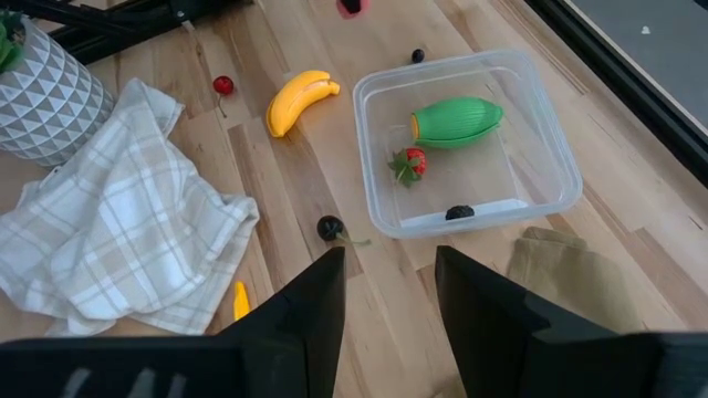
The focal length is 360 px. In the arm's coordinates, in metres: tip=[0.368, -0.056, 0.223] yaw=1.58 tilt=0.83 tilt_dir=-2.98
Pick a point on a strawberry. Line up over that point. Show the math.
Strawberry: pixel (409, 164)
Going straight down, the gripper lands at: (416, 335)
Error right in the image ≈ 0.005 m
Error up in the image ≈ 0.151 m
Image right, in the arm's axes = (cos(yaw), sin(yaw)) = (cos(1.58), sin(1.58)) = (-0.009, 1.000)
Image up, in the arm's axes = (-sin(yaw), cos(yaw)) = (-1.000, -0.009)
Move = error right · image right + error up · image up = 0.005 · (-0.009, 1.000) + 0.151 · (-1.000, -0.009) = (-0.151, 0.004) m
Goal = tip + move = (0.368, -0.056) + (-0.151, 0.004) = (0.217, -0.052) m
Length of the move = √((-0.151)² + 0.004²) = 0.151 m
Lined up before moving (within 0.02 m)? 0.151 ≥ 0.02, so no
